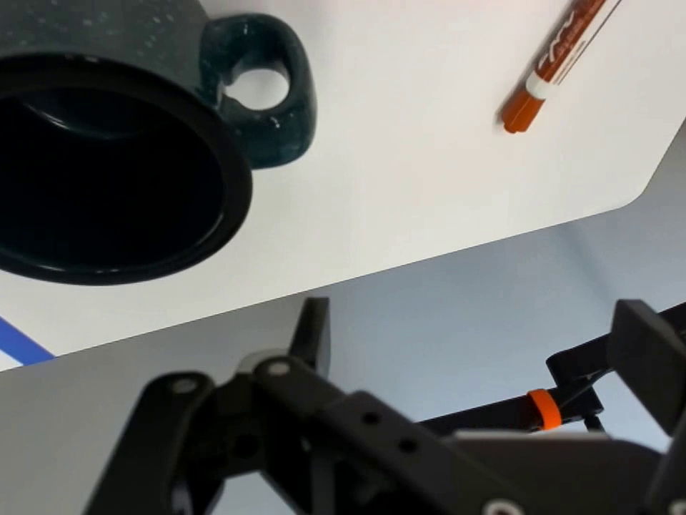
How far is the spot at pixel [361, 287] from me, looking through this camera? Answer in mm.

1172 mm

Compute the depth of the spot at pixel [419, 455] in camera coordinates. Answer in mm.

82 mm

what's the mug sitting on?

A white tabletop

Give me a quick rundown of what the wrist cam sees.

A dark green speckled mug and an orange-brown marker are on a white tabletop with a rounded corner, and part of a blue stripe shows at the left edge. Black gripper parts fill the bottom of the view. Past the table edge there's a plain grey surface and a black bar with an orange band.

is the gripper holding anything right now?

No, nothing in its jaws

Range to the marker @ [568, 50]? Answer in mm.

288 mm

